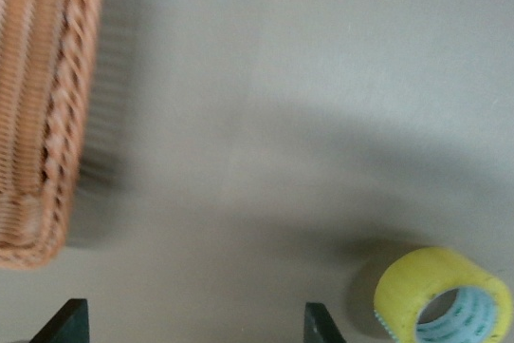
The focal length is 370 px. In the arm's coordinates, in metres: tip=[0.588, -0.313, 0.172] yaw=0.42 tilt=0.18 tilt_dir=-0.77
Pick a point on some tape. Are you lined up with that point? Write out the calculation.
Tape: pixel (456, 339)
Where the gripper would land: (195, 202)
Gap right in the picture: about 0.256 m
Gap up in the picture: about -0.147 m
Picture right, in the arm's axes = (cos(yaw), sin(yaw)) = (cos(0.42), sin(0.42)) = (0.913, 0.408)
Picture up, in the arm's axes = (-sin(yaw), cos(yaw)) = (-0.408, 0.913)
Move = gap right * picture right + gap up * picture up = 0.256 * (0.913, 0.408) + (-0.147) * (-0.408, 0.913) = (0.294, -0.030) m
Goal = tip + move = (0.588, -0.313) + (0.294, -0.030) = (0.882, -0.343) m
Distance to move = sqrt(0.294^2 + (-0.030)^2) = 0.296 m
Lined up (within 0.02 m)? 0.296 >= 0.02, so no
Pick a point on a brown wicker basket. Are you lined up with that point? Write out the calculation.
Brown wicker basket: pixel (5, 19)
Where the gripper would land: (195, 202)
Gap right in the picture: about -0.138 m
Gap up in the picture: about 0.154 m
Picture right, in the arm's axes = (cos(yaw), sin(yaw)) = (cos(0.42), sin(0.42)) = (0.913, 0.408)
Picture up, in the arm's axes = (-sin(yaw), cos(yaw)) = (-0.408, 0.913)
Move = gap right * picture right + gap up * picture up = -0.138 * (0.913, 0.408) + 0.154 * (-0.408, 0.913) = (-0.189, 0.084) m
Goal = tip + move = (0.588, -0.313) + (-0.189, 0.084) = (0.399, -0.229) m
Distance to move = sqrt((-0.189)^2 + 0.084^2) = 0.207 m
Lined up (within 0.02 m)? 0.207 >= 0.02, so no
